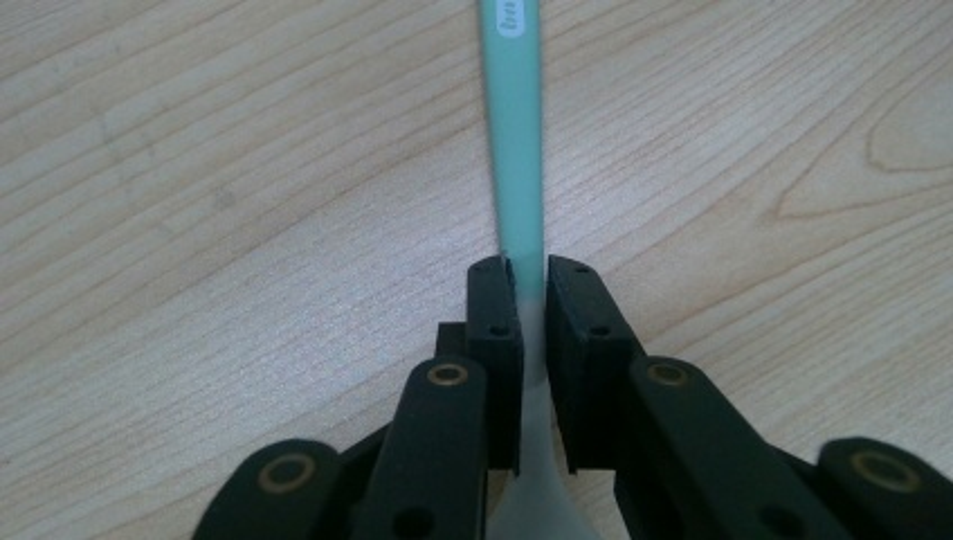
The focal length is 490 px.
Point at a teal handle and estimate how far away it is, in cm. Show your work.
Pixel: (520, 151)
Opposite edges: (491, 149), (540, 147)
Apparent span = √((540 - 491)² + (149 - 147)²) = 49 px
Actual span ≈ 1.1 cm
Depth = focal length × actual span / apparent span = 490 × 1.1 / 49 = 11.0 cm
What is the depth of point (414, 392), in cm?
6.8
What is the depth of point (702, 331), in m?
0.112
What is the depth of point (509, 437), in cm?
7.9
